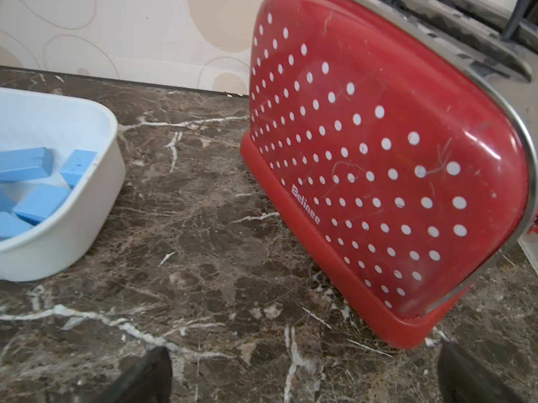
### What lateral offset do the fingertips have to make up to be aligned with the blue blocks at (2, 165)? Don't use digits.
thirty centimetres to the left

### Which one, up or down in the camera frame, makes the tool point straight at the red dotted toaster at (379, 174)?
up

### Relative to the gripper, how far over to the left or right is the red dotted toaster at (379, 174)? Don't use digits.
five centimetres to the right

